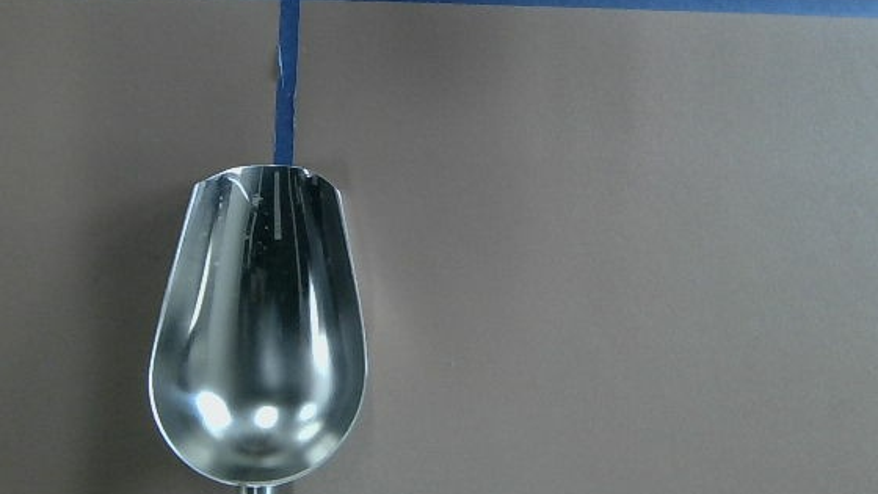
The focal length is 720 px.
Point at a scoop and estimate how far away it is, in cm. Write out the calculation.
Pixel: (257, 369)
Edges: (153, 354), (361, 400)
Apparent size = √((361 - 153)² + (400 - 354)²) = 213 px
Real size ≈ 9.8 cm
Distance = focal length · real size / apparent size = 720 · 9.8 / 213 = 33.1 cm
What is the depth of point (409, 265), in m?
0.368
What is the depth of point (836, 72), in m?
0.366
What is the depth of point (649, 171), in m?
0.367
